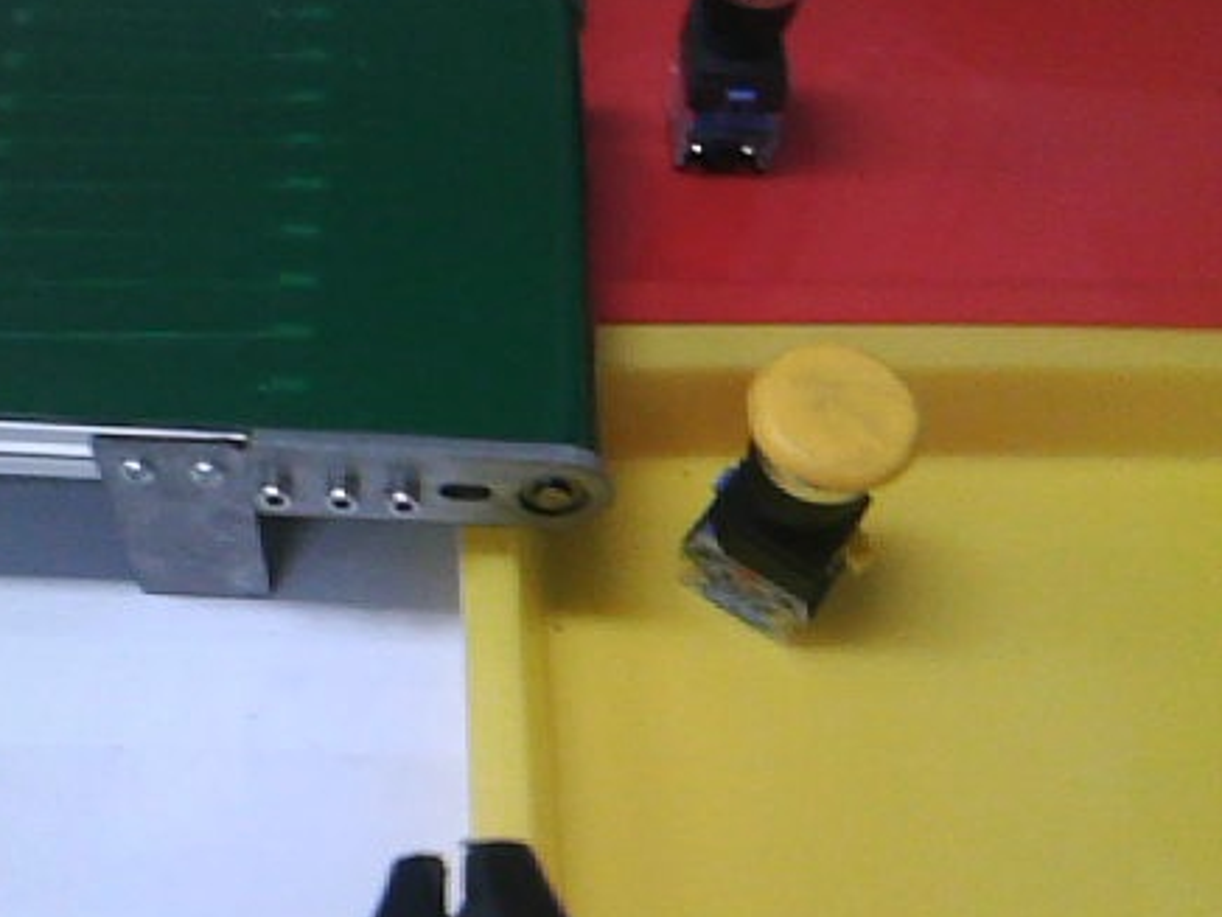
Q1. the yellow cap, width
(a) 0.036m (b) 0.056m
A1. (a) 0.036m

